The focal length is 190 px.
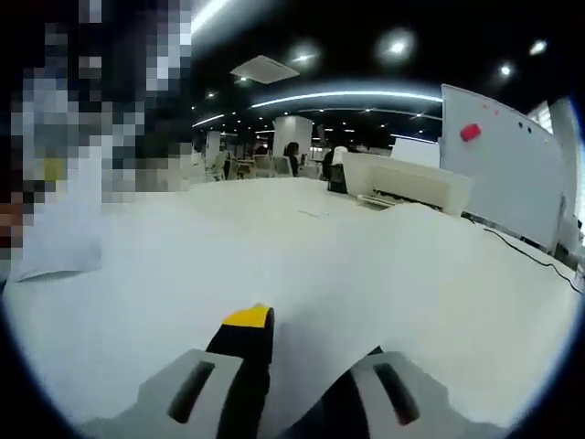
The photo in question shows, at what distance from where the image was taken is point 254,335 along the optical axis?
0.076 m

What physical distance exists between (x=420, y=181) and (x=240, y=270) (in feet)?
1.757

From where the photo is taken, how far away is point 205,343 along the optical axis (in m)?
0.088

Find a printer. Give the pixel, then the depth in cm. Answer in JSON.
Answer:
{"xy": [407, 183], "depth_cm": 50.1}

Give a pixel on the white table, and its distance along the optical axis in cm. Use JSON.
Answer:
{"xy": [209, 229], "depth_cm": 25.8}

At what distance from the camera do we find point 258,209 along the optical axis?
371 millimetres

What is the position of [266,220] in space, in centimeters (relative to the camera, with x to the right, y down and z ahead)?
(-4.5, -0.2, 31.4)

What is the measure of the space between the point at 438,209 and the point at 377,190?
0.216m

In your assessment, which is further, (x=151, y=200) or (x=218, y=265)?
(x=151, y=200)

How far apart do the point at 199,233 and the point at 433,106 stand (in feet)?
16.090

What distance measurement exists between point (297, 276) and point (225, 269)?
6.8 cm

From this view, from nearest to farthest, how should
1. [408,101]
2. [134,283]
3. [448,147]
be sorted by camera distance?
[134,283] → [448,147] → [408,101]

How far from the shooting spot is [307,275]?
167 millimetres

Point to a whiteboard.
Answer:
[507,169]

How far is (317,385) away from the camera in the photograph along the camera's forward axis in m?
0.069

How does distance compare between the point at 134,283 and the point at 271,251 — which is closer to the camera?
the point at 134,283

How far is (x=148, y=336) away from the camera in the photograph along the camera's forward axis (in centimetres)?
7.8

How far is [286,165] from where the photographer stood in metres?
2.869

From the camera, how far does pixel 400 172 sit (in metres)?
0.490

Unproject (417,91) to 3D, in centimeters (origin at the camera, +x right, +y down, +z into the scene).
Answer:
(230.1, -243.7, 239.5)

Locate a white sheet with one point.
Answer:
(402,274)
